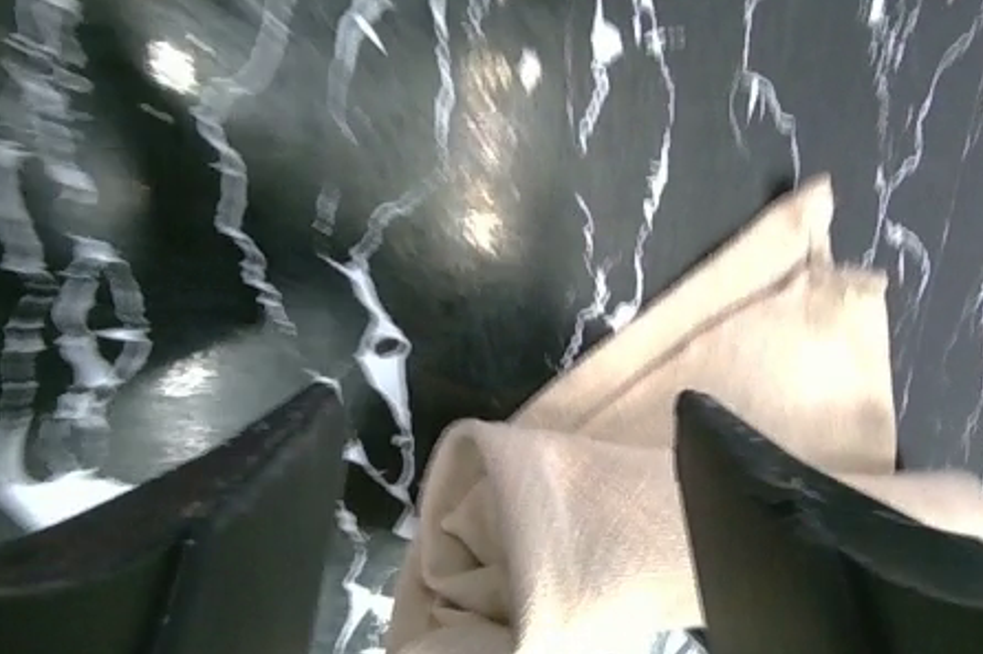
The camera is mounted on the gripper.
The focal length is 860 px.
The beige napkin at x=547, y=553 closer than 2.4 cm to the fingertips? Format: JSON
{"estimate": false}
